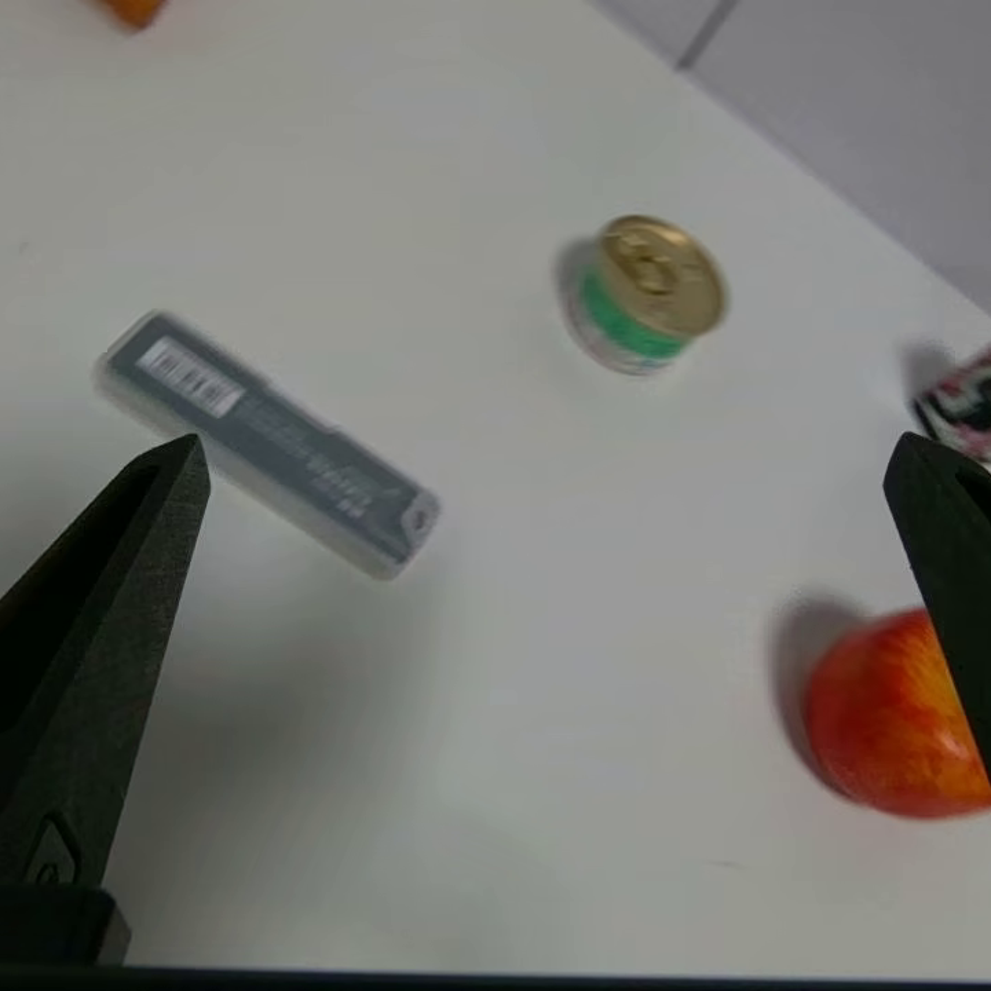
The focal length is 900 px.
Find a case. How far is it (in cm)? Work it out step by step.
Position in the image: (266, 442)
Edges: (115, 340), (422, 547)
Size in pixels = sqrt((422 - 115)^2 + (547 - 340)^2) = 370 px
Real size ≈ 12.7 cm
Depth = focal length * real size / size in pixels = 900 * 12.7 / 370 = 30.9 cm
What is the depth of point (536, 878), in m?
0.294
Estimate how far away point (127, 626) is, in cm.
9.1
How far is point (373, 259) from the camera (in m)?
0.380
